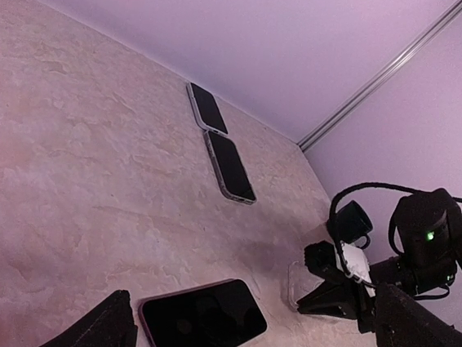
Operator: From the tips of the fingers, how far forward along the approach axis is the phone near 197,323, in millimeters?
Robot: 90 mm
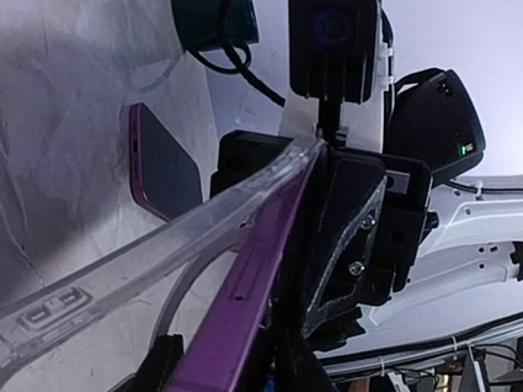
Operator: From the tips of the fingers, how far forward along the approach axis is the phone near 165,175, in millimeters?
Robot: 204 mm
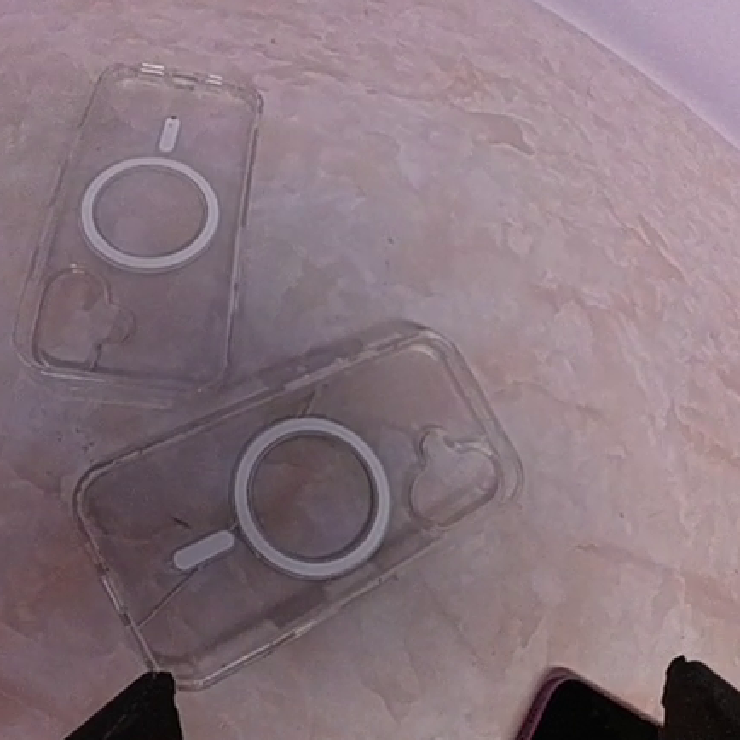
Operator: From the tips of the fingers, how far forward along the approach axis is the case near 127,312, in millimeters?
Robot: 127 mm
